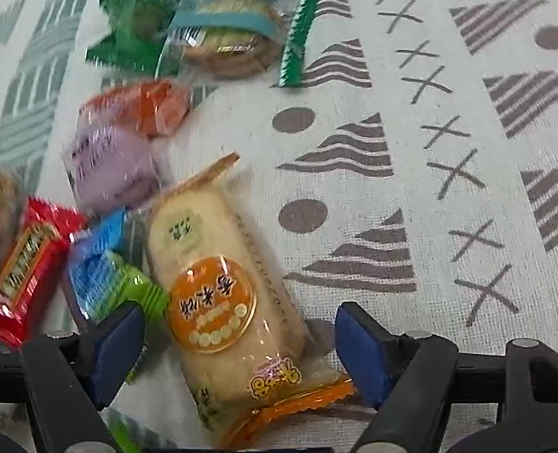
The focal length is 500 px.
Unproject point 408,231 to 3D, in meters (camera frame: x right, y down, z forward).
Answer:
(0.044, 0.002, 0.165)

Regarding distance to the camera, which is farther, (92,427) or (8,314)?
(8,314)

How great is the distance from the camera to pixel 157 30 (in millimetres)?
233

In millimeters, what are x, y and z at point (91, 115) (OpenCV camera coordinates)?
(-85, -50, 211)

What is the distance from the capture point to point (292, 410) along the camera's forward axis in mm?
140

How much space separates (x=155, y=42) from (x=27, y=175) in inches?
3.85

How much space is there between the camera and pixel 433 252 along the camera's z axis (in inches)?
6.24

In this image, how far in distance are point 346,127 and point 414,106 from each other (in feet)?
0.094

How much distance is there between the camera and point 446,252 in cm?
15.7

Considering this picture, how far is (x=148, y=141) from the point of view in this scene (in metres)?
0.203

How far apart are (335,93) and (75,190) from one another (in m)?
0.117

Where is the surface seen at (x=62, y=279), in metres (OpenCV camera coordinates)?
(-0.091, 0.023, 0.195)

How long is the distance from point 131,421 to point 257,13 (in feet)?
0.595

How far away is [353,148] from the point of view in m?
0.187

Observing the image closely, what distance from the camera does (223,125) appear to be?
212 millimetres

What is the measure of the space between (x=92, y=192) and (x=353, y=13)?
14.6cm

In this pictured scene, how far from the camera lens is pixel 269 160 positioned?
0.196 meters

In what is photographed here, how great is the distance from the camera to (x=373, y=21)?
0.704ft

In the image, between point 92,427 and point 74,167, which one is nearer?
point 92,427

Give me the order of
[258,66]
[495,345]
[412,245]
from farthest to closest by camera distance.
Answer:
[258,66]
[412,245]
[495,345]

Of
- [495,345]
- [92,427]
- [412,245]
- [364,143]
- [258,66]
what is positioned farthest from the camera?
[258,66]

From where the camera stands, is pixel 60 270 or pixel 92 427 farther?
pixel 60 270

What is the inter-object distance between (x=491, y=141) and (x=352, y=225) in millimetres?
60
